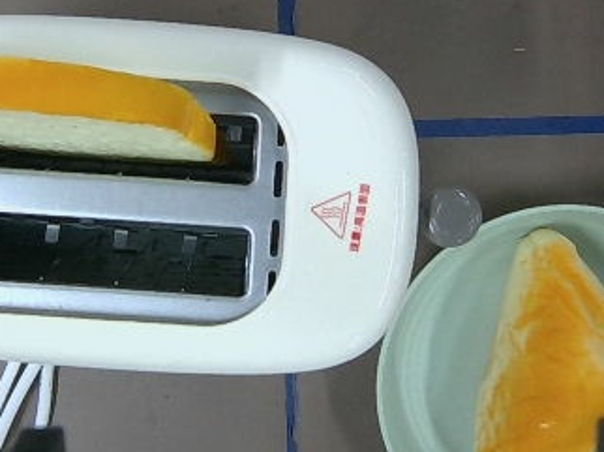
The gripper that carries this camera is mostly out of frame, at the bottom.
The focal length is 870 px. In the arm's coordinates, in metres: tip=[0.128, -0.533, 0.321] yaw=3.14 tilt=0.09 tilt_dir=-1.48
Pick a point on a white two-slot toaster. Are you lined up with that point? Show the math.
White two-slot toaster: at (351, 128)
Going straight down, the gripper lands at: (298, 272)
Gap right in the picture ≈ 0.020 m
Gap up in the picture ≈ 0.053 m
Picture right, in the arm's axes = (cos(yaw), sin(yaw)) = (cos(3.14), sin(3.14)) = (-1.000, 0.002)
Picture up, in the arm's axes = (-sin(yaw), cos(yaw)) = (-0.002, -1.000)
Move = gap right × picture right + gap up × picture up = 0.020 × (-1.000, 0.002) + 0.053 × (-0.002, -1.000) = (-0.020, -0.053) m
New position = tip + move = (0.128, -0.533) + (-0.020, -0.053) = (0.108, -0.586) m
Length of the move = √((-0.020)² + (-0.053)²) = 0.057 m
Lined up (within 0.02 m)? 0.057 ≥ 0.02, so no
